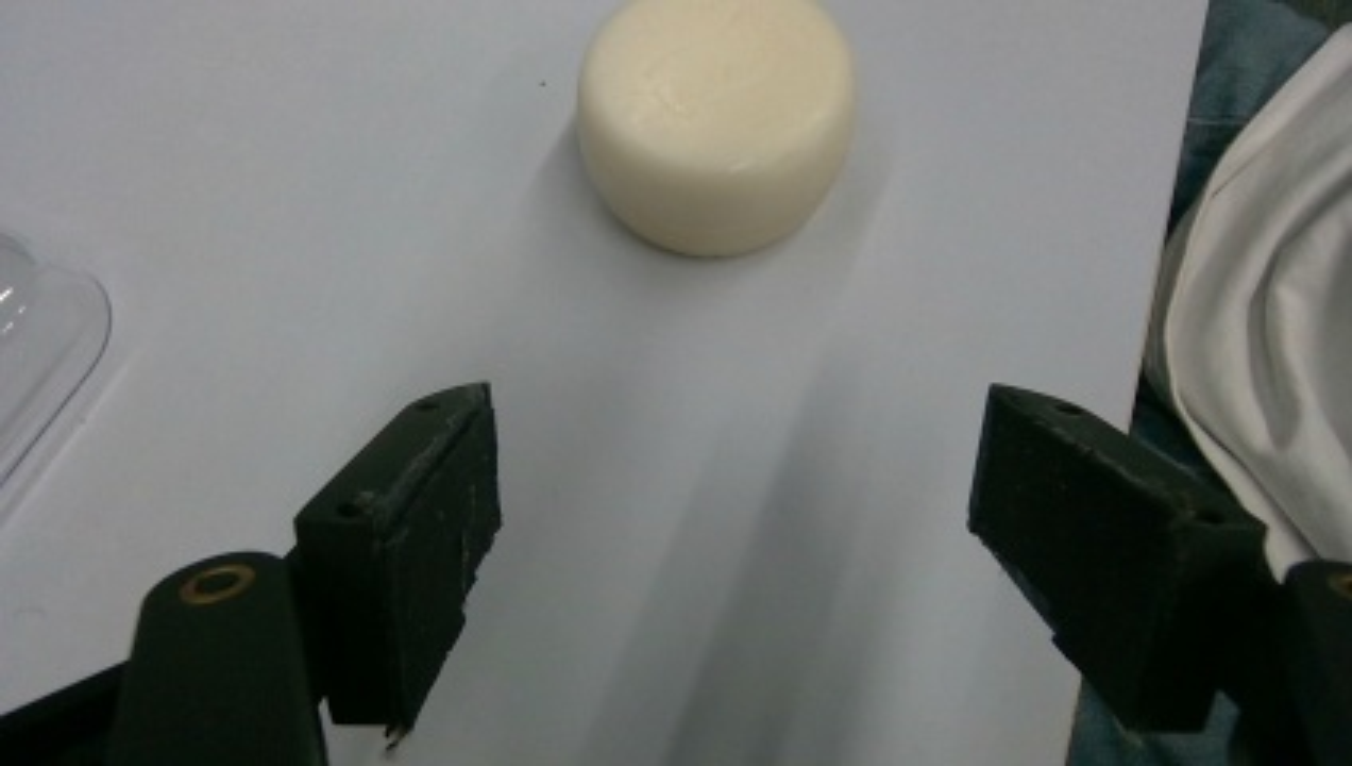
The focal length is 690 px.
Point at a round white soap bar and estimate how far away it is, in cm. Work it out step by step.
Position in the image: (715, 87)
Edges: (578, 127), (849, 127)
Apparent size = 849 - 578 = 271 px
True size ≈ 6.1 cm
Depth = focal length · true size / apparent size = 690 · 6.1 / 271 = 15.5 cm
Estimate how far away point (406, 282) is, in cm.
18.4
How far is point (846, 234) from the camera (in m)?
0.184
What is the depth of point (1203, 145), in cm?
28.3
